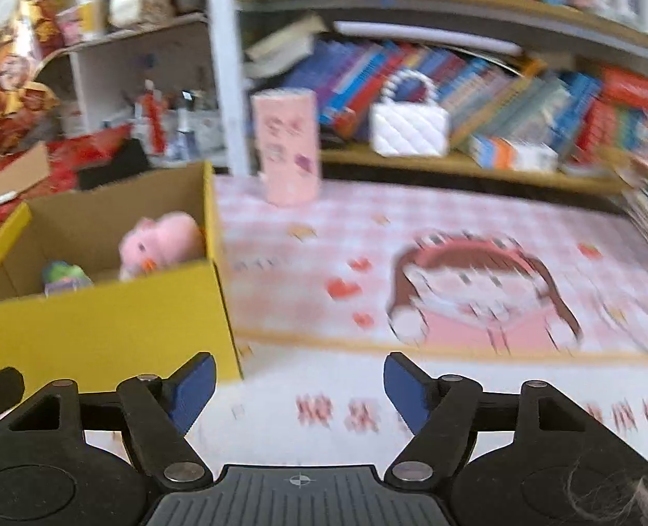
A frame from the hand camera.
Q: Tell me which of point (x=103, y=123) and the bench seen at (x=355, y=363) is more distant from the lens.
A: point (x=103, y=123)
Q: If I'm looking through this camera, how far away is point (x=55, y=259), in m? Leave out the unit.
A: 0.395
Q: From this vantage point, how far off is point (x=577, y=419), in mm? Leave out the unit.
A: 68
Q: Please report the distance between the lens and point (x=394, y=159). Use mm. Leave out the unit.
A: 613
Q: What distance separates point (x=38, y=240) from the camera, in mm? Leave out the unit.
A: 372
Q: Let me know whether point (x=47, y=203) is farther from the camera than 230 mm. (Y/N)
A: Y.
